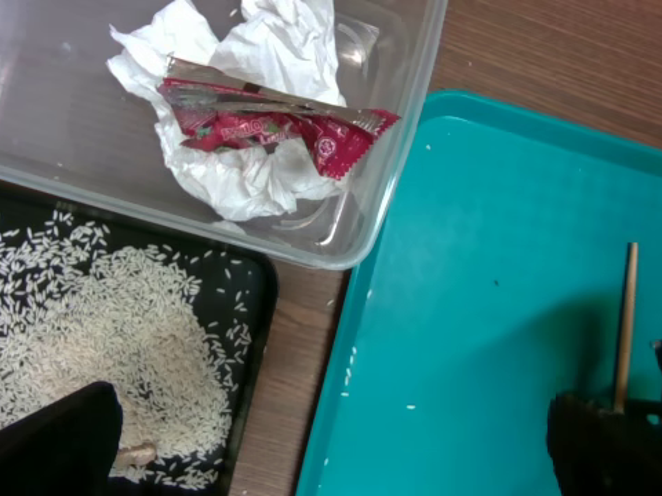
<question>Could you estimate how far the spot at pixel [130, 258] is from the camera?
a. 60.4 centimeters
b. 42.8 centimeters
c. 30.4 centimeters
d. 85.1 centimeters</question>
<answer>c.</answer>
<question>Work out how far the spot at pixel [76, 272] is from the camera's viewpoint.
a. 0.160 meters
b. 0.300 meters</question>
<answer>b.</answer>
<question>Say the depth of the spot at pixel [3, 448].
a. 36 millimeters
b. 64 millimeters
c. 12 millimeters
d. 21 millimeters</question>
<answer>b.</answer>
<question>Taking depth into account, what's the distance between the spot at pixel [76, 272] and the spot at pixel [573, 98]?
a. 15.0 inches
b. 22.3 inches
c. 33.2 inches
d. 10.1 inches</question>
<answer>a.</answer>
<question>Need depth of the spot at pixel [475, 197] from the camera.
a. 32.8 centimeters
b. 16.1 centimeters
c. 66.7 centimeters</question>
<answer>a.</answer>
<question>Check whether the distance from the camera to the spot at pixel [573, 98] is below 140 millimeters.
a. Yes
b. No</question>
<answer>b.</answer>
